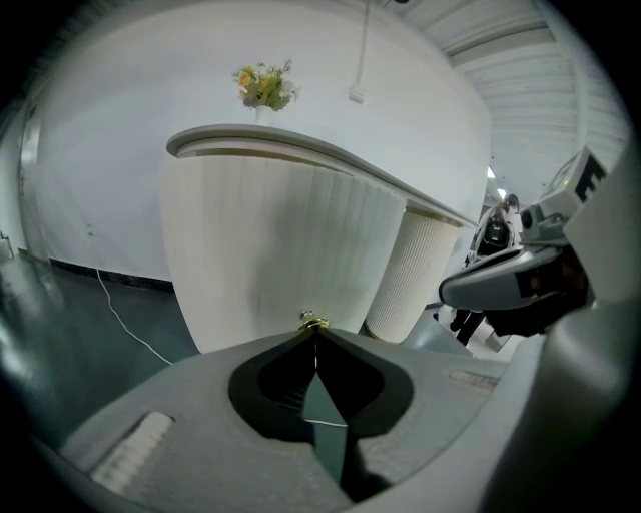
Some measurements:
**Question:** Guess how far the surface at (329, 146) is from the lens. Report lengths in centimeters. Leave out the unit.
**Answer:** 18.2

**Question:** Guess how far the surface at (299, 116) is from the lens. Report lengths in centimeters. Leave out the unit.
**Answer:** 52.2

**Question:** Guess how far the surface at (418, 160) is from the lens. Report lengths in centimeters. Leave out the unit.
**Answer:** 82.6

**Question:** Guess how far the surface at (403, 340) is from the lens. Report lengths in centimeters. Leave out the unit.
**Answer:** 79.4

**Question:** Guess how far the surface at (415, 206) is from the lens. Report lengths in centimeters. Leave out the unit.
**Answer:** 50.5

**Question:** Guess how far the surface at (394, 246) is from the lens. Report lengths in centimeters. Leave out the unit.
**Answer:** 73.2

